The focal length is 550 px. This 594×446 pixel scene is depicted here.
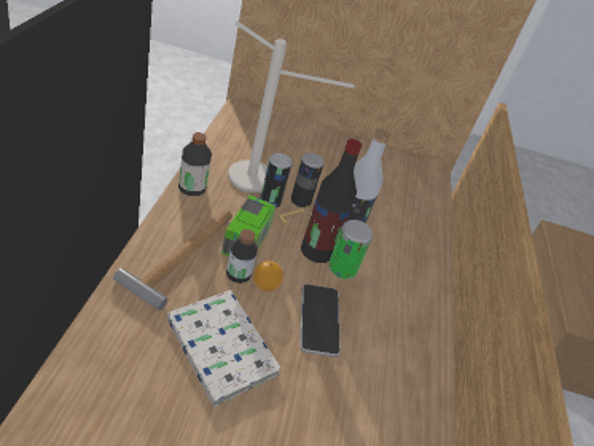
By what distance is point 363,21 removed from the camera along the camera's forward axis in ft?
4.600

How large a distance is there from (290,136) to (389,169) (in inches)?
11.68

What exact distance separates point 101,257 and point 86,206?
310 millimetres

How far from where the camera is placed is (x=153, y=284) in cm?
106.1

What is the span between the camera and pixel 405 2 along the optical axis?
1347 mm

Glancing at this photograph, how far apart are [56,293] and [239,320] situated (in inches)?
30.92

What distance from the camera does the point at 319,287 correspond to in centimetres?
115.6

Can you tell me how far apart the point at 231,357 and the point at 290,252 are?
0.308 meters

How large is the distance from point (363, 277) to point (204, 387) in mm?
431

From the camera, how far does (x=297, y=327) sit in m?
1.082

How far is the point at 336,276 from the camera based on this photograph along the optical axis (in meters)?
1.194

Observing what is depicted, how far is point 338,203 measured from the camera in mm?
1097

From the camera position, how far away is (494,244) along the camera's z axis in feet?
3.971

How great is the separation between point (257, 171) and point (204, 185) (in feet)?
0.469

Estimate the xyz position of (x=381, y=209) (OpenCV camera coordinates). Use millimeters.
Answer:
(216, -36, 1400)

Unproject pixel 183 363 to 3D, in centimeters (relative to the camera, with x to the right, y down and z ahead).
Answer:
(-19.5, 24.0, 97.6)

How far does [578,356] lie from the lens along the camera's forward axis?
2184mm

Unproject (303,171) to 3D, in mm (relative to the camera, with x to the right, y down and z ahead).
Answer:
(15, -121, 1264)
